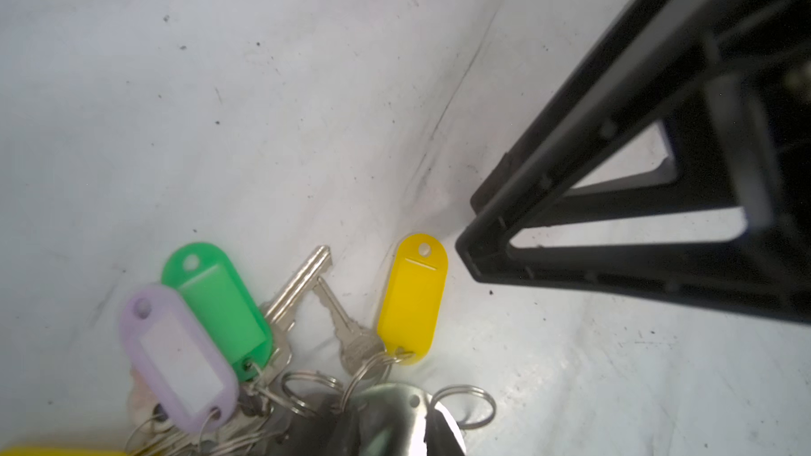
### In standard image coordinates, where y grows downward, which of the lilac tag @ (178, 361) or the yellow outer tag @ (419, 270) has the smaller y value?
The yellow outer tag

### To have a horizontal scan of the image reach the yellow outer tag @ (419, 270) before the lilac tag @ (178, 361), should it begin at the right or left edge?
Right

### Gripper yanks the lilac tag @ (178, 361) sideways, camera view: which way does it go, left or right?
Right

